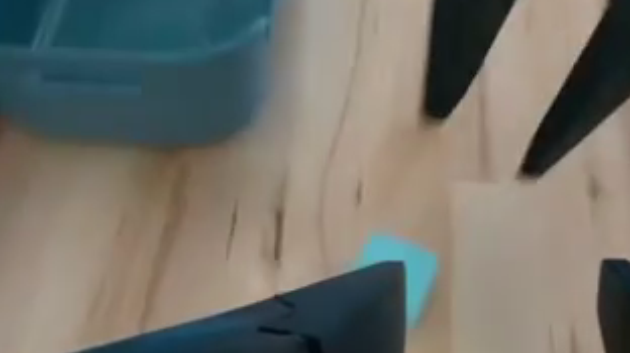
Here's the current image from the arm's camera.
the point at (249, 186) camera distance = 12.7 in
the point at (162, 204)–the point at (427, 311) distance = 5.2 in
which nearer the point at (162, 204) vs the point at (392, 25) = the point at (162, 204)
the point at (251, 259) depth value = 12.0 in
